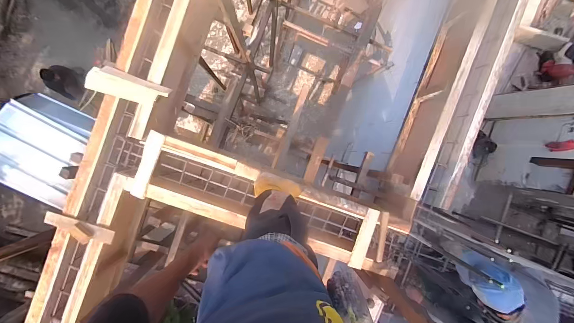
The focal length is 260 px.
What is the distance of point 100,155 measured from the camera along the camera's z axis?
4.312 feet

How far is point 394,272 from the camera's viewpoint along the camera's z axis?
142.5cm

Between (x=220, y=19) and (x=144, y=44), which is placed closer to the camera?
(x=144, y=44)

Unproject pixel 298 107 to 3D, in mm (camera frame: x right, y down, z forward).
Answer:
(79, -362, 1730)

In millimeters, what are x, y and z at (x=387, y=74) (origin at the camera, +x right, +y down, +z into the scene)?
(1005, -876, 2569)

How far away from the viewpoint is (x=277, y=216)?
0.67m

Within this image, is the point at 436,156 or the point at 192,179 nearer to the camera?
the point at 436,156

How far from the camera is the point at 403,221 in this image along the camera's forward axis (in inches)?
55.34

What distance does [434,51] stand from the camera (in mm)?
1763

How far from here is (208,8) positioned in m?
1.52

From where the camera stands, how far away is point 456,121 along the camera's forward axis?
55.47 inches

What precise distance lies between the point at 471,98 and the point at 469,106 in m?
0.04

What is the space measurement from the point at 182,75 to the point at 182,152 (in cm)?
55.3

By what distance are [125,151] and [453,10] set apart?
2174 mm

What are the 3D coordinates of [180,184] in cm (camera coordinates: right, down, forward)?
(-56.9, 12.1, 136.6)

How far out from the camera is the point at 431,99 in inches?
61.14

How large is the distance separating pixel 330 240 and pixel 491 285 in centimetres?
70.3

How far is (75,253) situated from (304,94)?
1.55 meters

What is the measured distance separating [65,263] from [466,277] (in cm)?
194.7

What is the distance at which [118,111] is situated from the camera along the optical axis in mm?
1295

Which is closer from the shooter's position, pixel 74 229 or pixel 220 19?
pixel 74 229
